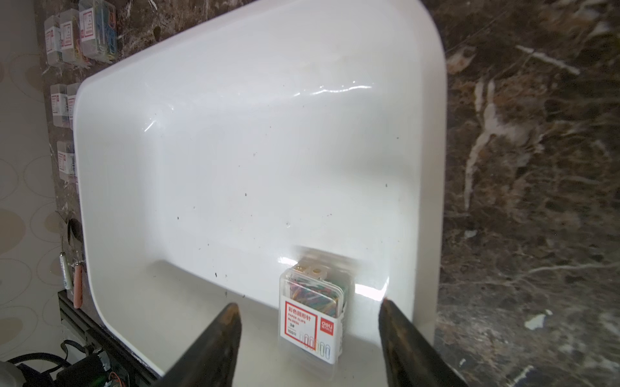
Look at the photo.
Question: What's the left-right and up-down distance between where the gripper is pointing and the label at (311, 329) (millimeters)?
Answer: right 1, then down 69

Question: What's the left-right and up-down distance between where the gripper is pointing and the large shallow white plastic tray at (261, 136) (millimeters)?
Answer: left 44, then up 43

Question: How far is the large shallow white plastic tray at (261, 136) from me, looking through this camera (millimeters)? Just the number.
Answer: 195

Question: How far in front of the end effector tip, along its axis, is the label at (311, 329) (millimeters)? Just the number.
Answer: 39

